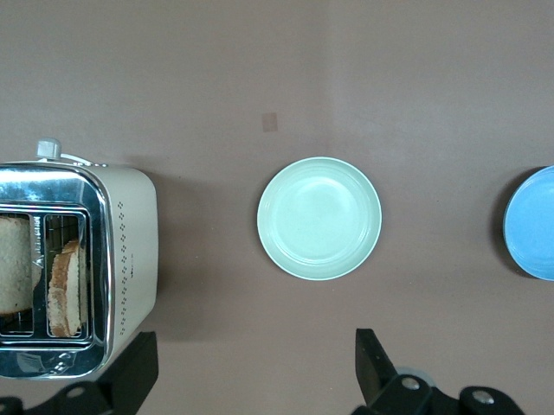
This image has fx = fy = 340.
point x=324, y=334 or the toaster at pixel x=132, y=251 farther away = point x=324, y=334
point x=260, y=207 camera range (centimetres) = 52.9
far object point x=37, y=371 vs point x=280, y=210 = point x=280, y=210
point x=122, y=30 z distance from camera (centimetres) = 51.2
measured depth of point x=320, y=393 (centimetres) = 59.0
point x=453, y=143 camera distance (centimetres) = 55.3
